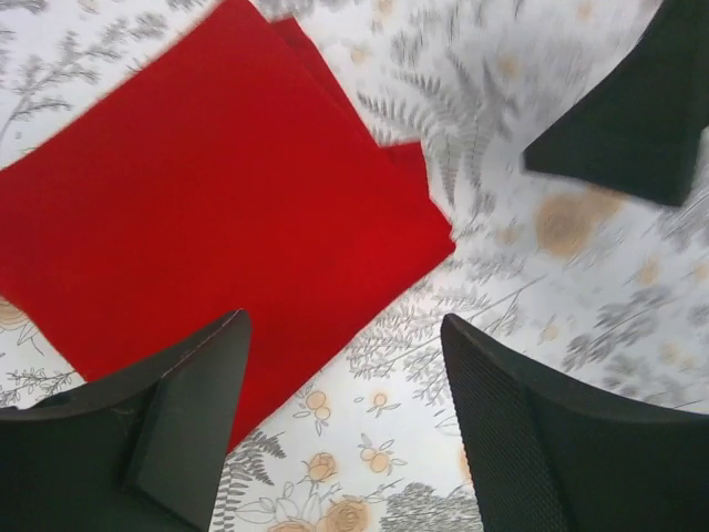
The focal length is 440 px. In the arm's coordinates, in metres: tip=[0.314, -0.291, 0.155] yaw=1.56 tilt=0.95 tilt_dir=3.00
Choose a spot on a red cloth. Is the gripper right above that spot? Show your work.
Red cloth: pixel (217, 188)
Where the gripper would land: (309, 311)
Gap right in the picture ≈ -0.056 m
Gap up in the picture ≈ 0.074 m
Picture right, in the arm's axes = (cos(yaw), sin(yaw)) = (cos(1.56), sin(1.56)) = (0.011, 1.000)
Picture up, in the arm's axes = (-sin(yaw), cos(yaw)) = (-1.000, 0.011)
Move = gap right × picture right + gap up × picture up = -0.056 × (0.011, 1.000) + 0.074 × (-1.000, 0.011) = (-0.075, -0.055) m
New position = tip + move = (0.314, -0.291) + (-0.075, -0.055) = (0.239, -0.346) m
Distance to move = √((-0.075)² + (-0.055)²) = 0.093 m
Lined up (within 0.02 m)? 0.093 ≥ 0.02, so no
